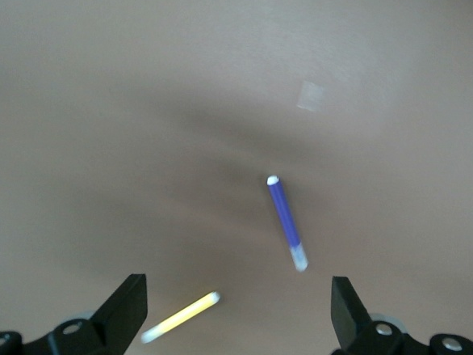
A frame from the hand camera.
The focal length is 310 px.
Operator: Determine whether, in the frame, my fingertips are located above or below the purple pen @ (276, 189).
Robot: below
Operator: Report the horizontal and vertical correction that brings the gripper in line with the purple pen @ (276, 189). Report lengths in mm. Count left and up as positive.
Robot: [-30, 12]
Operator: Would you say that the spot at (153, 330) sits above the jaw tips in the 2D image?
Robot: no
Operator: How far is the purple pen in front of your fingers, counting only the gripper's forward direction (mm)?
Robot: 225
